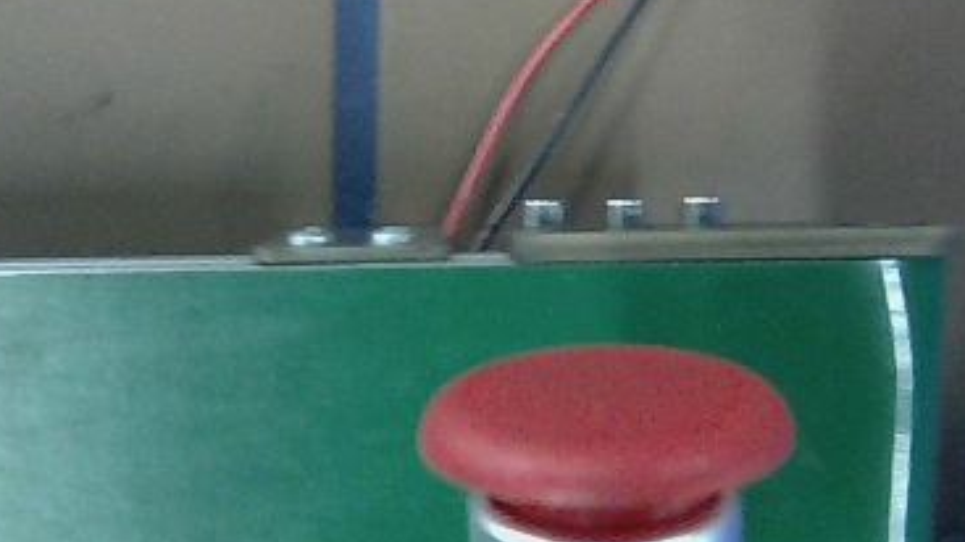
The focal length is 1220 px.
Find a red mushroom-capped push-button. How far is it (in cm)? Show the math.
Location: (600, 443)
Opposite edges: (422, 443), (792, 443)
Size in pixels = 792 - 422 = 370 px
Real size ≈ 4.2 cm
Distance = focal length · real size / size in pixels = 1220 · 4.2 / 370 = 13.8 cm
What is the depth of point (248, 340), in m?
0.21
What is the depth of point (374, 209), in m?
0.28
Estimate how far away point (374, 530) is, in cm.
21.9
